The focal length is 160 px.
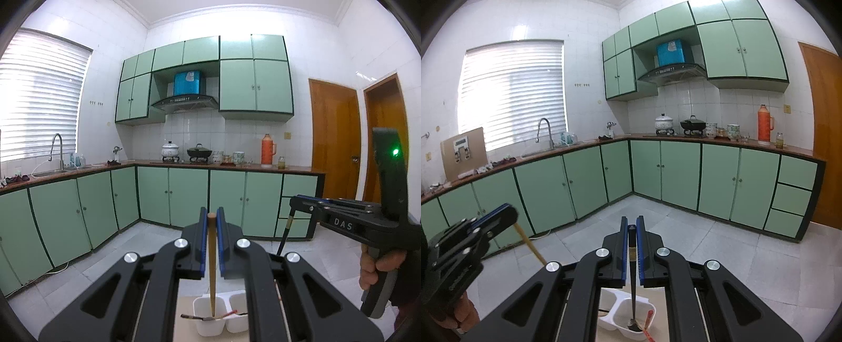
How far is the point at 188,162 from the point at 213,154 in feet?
1.264

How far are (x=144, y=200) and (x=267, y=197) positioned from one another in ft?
4.803

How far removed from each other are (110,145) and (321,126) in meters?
2.917

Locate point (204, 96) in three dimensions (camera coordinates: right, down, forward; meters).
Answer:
(-0.070, -0.813, 1.600)

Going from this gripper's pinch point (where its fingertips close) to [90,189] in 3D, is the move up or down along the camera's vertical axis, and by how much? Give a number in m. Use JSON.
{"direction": "down", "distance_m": 0.117}

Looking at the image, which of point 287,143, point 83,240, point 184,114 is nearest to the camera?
point 83,240

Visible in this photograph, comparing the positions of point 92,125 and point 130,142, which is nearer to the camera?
point 92,125

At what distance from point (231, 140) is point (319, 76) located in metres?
1.631

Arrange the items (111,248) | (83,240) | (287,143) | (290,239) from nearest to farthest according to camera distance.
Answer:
1. (83,240)
2. (111,248)
3. (290,239)
4. (287,143)

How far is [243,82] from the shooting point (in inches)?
58.61

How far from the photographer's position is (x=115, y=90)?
186.8cm

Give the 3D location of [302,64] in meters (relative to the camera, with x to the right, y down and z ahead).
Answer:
(1.277, -1.523, 1.633)

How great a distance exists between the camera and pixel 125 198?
1.674 meters

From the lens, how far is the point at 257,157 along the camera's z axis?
6.601ft

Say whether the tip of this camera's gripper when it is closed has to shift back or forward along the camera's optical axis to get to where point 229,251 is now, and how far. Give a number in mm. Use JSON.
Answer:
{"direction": "back", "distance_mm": 52}

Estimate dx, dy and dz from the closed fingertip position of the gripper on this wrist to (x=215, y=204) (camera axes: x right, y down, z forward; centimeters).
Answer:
(3.9, 28.8, 152.6)

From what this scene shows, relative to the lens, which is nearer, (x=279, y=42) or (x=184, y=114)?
(x=279, y=42)

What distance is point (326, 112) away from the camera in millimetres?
1660

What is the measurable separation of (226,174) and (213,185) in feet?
0.558

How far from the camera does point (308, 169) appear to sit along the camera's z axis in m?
1.503

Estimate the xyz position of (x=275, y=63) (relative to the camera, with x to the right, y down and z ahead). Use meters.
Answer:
(0.689, -1.174, 1.351)

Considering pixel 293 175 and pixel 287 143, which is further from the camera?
pixel 287 143

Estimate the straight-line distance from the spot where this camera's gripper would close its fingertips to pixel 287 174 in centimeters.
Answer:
148.4

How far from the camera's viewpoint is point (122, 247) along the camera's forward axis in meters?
1.326

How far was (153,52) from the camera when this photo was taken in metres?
1.685

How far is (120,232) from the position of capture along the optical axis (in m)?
1.594

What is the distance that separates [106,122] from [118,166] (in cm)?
81.4
